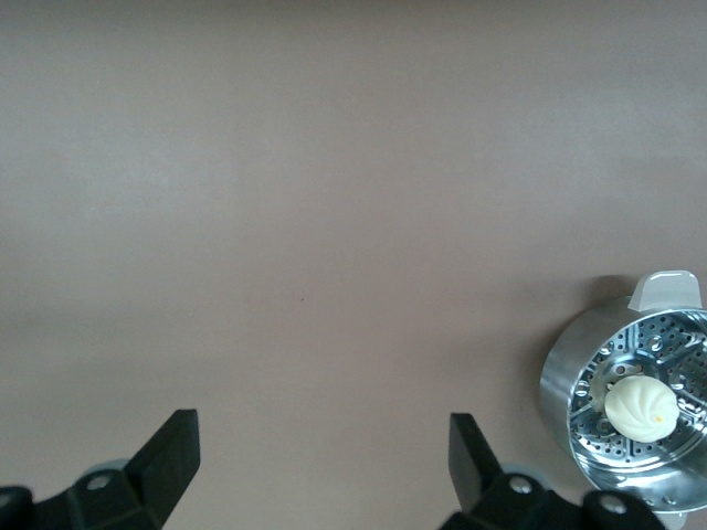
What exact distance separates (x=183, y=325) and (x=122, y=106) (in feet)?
0.895

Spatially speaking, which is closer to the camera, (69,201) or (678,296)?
(678,296)

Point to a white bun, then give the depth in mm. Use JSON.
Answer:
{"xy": [641, 405], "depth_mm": 504}

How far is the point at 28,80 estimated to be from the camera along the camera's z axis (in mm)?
498

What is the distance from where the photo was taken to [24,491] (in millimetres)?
124

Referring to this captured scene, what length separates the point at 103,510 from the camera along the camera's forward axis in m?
0.095

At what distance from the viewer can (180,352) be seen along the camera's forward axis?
543 mm

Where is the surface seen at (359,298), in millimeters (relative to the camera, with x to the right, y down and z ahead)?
(4, 40, 532)

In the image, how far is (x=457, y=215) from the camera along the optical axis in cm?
51.8

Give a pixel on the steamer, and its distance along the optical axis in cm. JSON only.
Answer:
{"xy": [597, 425], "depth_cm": 55.0}

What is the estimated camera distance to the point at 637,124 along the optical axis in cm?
50.2

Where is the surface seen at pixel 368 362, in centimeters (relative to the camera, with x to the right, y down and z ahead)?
(1.5, 12.2, 54.4)

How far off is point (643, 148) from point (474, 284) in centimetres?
25.7

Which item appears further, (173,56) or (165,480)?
(173,56)

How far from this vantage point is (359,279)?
0.529 m

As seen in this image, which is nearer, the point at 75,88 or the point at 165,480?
the point at 165,480

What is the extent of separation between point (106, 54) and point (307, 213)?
0.975ft

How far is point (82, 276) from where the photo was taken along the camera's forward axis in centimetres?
53.0

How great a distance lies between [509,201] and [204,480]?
1.760 feet
